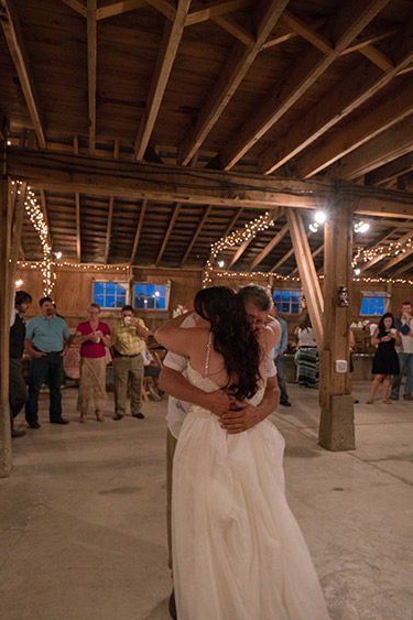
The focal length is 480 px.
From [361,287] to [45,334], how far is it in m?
12.8

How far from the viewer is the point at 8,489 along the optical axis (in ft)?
15.2

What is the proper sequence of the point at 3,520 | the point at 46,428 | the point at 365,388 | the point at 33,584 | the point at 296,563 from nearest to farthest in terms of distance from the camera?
the point at 296,563 → the point at 33,584 → the point at 3,520 → the point at 46,428 → the point at 365,388

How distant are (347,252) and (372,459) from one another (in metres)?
2.63

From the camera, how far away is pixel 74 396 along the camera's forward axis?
10.0 m

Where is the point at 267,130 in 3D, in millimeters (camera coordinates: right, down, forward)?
(648, -1912, 5110)

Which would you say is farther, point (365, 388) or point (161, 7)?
point (365, 388)

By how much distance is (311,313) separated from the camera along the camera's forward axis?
6.54 meters

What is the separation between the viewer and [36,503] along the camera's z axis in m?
4.25

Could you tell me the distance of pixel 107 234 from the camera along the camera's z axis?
43.8ft

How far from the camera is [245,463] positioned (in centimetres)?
225

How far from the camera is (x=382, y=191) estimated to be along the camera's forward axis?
6377mm

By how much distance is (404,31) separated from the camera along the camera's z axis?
344 cm

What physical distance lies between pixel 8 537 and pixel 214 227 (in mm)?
10924

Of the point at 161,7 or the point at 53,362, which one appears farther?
the point at 53,362

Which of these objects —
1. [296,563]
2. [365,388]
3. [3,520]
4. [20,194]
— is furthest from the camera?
[365,388]

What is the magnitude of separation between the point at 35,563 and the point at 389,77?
14.1ft

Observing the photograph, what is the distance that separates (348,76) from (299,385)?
354 inches

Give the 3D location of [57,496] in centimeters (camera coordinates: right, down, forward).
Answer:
(-135, 170, 442)

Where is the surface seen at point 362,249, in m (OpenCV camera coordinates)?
(5.03, -1.94, 15.22)

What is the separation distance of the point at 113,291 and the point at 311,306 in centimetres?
1000

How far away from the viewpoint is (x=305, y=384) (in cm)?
1205

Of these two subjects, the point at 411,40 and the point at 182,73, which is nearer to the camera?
the point at 411,40
